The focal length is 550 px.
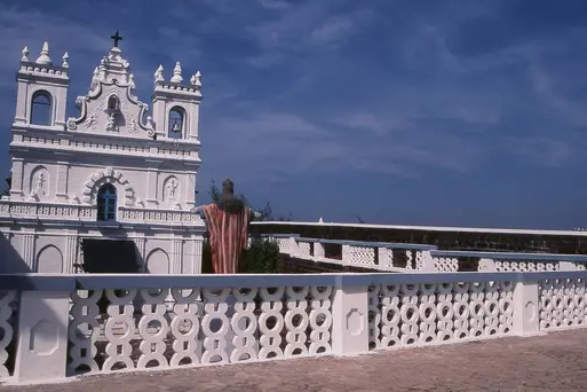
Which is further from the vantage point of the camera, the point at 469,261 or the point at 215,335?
the point at 469,261

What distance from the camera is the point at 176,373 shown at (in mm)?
5117

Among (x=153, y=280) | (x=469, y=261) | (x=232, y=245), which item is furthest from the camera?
(x=469, y=261)

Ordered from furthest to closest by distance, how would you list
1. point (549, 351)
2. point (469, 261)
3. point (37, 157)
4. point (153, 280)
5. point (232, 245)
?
point (37, 157), point (469, 261), point (232, 245), point (549, 351), point (153, 280)

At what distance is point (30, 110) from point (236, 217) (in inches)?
506

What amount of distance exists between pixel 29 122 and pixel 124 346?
15.4 m

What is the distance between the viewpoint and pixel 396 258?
646 inches

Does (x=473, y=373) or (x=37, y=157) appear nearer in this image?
(x=473, y=373)

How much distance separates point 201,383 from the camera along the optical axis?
15.8 feet

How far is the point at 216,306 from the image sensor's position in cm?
552

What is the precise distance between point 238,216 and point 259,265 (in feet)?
37.3

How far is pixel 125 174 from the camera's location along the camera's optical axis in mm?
19390

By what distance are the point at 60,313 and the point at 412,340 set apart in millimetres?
3943

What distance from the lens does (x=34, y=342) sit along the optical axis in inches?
183

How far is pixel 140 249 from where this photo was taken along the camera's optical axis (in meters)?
19.0

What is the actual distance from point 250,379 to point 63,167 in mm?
15718

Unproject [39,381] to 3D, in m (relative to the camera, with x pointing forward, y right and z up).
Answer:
(4.61, -2.10, -1.53)

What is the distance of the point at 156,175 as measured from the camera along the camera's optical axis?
19.8 m

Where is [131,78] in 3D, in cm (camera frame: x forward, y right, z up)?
(2030, -592, 427)

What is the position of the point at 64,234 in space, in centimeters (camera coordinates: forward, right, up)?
(1814, -743, -125)

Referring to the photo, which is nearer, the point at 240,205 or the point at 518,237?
the point at 240,205

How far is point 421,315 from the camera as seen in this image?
665cm

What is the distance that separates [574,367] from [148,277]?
4.41m
